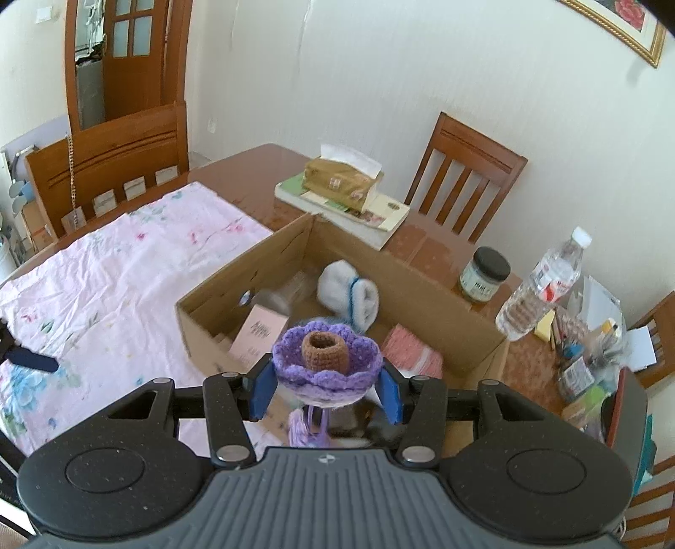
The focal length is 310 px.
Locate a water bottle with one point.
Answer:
(544, 283)

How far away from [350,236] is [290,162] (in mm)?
412

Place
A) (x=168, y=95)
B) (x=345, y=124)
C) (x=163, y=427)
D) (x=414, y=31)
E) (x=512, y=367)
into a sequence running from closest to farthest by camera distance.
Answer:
(x=163, y=427), (x=512, y=367), (x=414, y=31), (x=345, y=124), (x=168, y=95)

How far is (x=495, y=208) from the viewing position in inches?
41.62

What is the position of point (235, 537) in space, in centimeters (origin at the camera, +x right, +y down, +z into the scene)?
(-1.4, 3.7, 3.4)

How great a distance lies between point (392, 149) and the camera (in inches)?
49.53

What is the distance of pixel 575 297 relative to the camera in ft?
3.103

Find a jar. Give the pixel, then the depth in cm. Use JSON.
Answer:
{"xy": [485, 275], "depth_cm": 46.6}

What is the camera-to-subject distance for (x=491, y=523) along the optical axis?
34 mm

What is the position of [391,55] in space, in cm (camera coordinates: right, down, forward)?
(26.4, -95.5, 100.7)

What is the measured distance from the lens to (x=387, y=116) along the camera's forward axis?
1.183 metres

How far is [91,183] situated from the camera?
0.497m

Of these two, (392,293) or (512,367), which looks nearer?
(392,293)

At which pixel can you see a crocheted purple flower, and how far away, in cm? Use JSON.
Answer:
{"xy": [327, 359], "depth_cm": 12.2}

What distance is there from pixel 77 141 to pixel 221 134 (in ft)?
4.998

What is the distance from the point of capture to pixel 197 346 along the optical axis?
28.2 centimetres

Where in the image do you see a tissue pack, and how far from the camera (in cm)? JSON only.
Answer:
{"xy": [342, 178], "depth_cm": 54.2}

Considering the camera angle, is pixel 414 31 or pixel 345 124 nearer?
pixel 414 31

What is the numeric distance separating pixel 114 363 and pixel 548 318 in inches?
28.37

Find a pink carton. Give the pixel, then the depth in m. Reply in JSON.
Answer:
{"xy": [262, 334], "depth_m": 0.309}

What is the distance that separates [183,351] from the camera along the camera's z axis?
33.9 cm

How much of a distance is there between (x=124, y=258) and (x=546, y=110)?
4.348 feet
